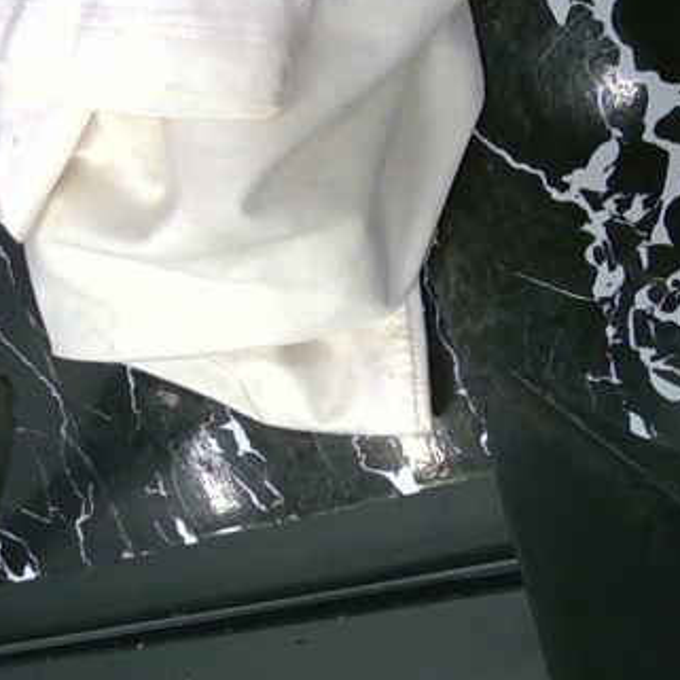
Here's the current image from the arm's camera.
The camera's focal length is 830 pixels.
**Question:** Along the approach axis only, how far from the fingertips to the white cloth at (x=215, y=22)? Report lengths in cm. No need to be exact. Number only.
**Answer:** 11

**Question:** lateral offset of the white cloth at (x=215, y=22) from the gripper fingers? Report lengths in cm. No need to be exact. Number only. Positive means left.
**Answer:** 1

